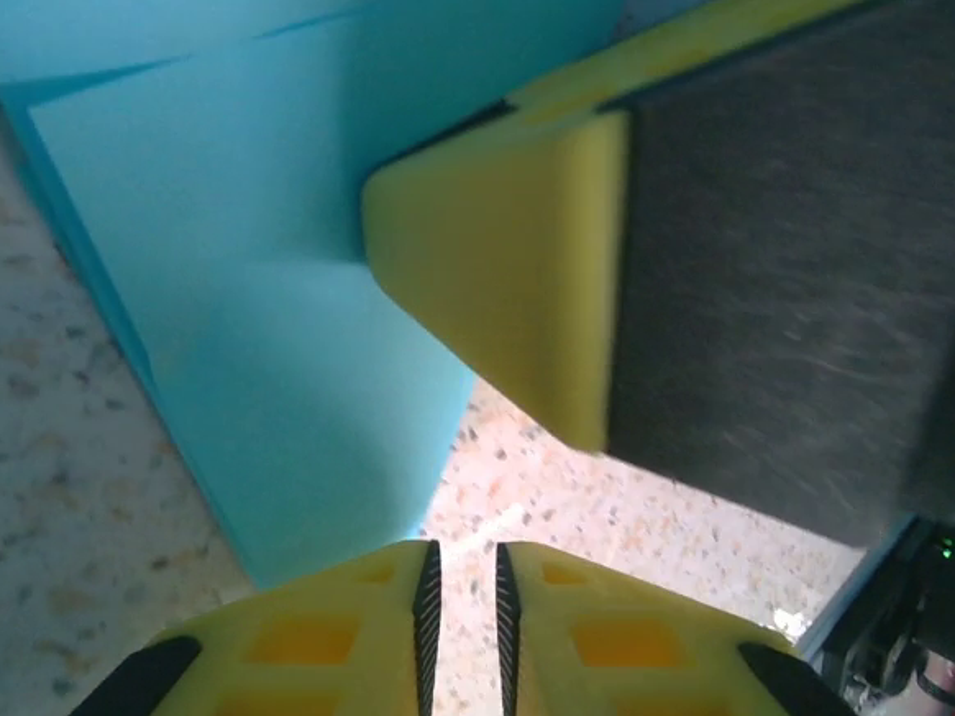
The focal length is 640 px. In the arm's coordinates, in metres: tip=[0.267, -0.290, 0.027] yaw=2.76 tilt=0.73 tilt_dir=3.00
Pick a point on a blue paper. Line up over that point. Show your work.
Blue paper: at (214, 169)
Where the gripper would land: (401, 521)
Error right in the image ≈ -0.025 m
Error up in the image ≈ 0.057 m
Image right, in the arm's axes = (cos(yaw), sin(yaw)) = (cos(2.76), sin(2.76)) = (-0.928, 0.372)
Image up, in the arm's axes = (-sin(yaw), cos(yaw)) = (-0.372, -0.928)
Move = error right × image right + error up × image up = -0.025 × (-0.928, 0.372) + 0.057 × (-0.372, -0.928) = (0.002, -0.062) m
Target = tip + move = (0.267, -0.290) + (0.002, -0.062) = (0.269, -0.352) m
Distance to move = √(0.002² + (-0.062)²) = 0.062 m
Lined up before moving (within 0.02 m)? 0.062 ≥ 0.02, so no
